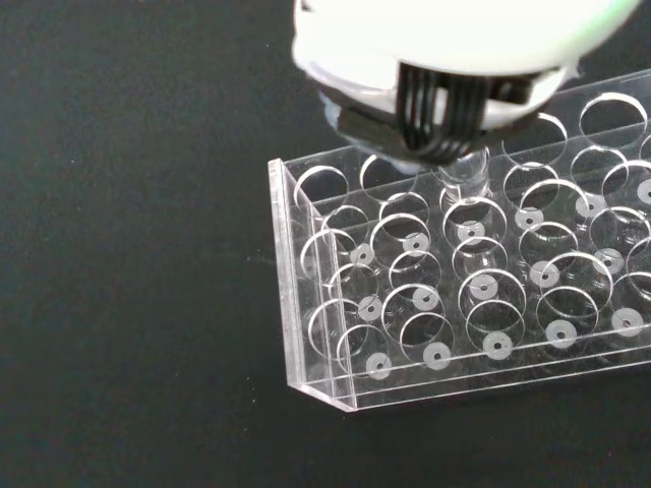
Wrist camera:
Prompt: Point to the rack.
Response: (x=336, y=306)

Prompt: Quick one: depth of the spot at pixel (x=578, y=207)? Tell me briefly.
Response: 250 millimetres.

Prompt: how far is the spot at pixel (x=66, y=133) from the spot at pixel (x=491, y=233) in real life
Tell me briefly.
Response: About 237 millimetres, straight-line.

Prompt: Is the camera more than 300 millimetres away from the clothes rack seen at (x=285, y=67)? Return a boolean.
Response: I'd need a view that shows the clothes rack, and this one doesn't.

